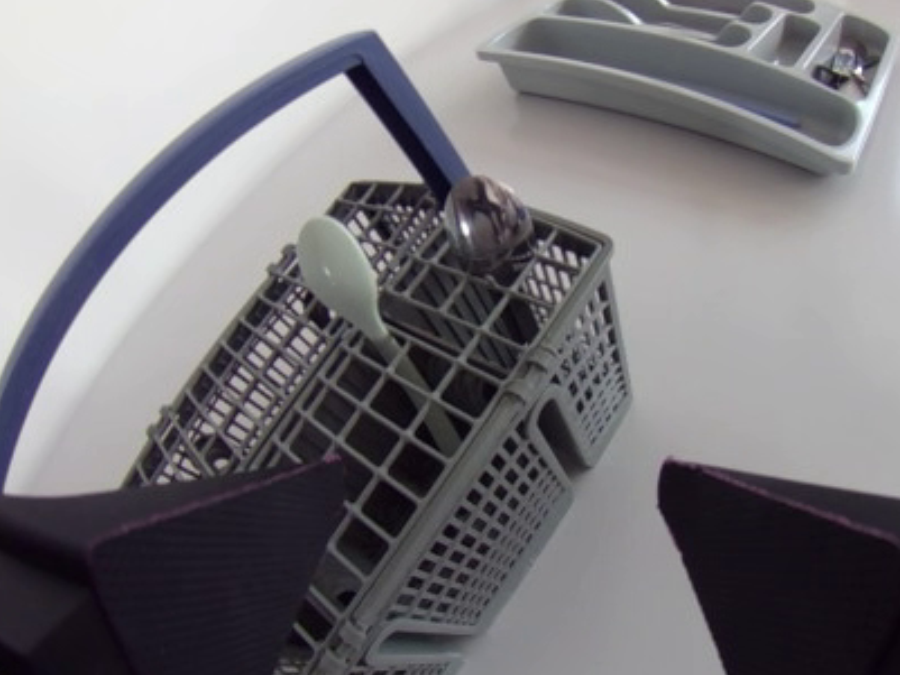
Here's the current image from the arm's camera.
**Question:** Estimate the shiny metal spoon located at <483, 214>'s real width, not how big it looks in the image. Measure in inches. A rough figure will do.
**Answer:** 1 inch

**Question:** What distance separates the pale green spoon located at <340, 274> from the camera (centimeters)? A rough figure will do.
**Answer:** 15 centimeters

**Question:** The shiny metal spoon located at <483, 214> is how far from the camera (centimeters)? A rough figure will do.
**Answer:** 17 centimeters

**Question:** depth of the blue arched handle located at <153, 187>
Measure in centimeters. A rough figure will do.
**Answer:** 11 centimeters

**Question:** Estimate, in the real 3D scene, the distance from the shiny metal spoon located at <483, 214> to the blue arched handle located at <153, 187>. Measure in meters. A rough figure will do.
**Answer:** 0.10 meters

